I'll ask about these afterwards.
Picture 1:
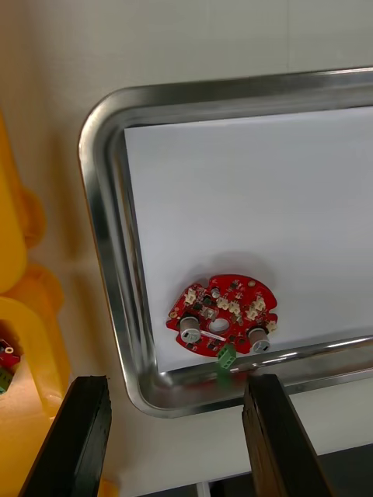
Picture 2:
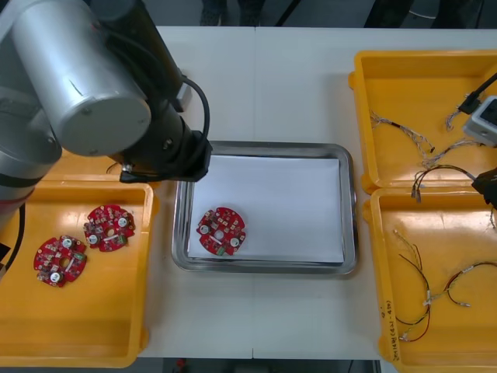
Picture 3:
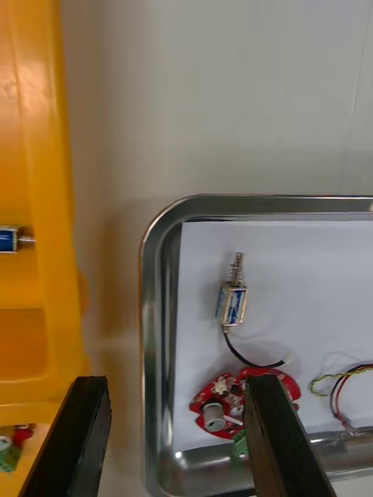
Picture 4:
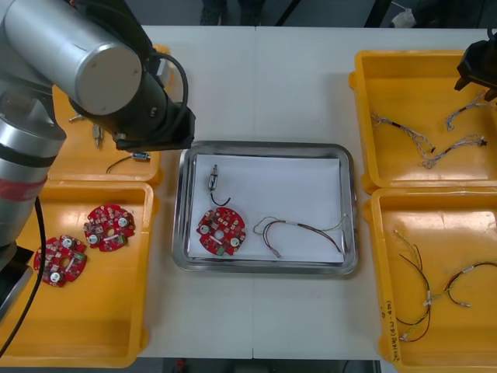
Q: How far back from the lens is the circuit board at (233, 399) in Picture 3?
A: 25.1 cm
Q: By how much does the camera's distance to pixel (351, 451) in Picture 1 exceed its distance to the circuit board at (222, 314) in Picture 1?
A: 10.1 cm
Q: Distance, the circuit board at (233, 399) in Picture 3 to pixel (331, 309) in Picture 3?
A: 11.1 cm
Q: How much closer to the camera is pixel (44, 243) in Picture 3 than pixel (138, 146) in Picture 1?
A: 7.9 cm
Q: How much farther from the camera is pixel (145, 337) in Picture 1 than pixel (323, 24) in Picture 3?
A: 6.7 cm
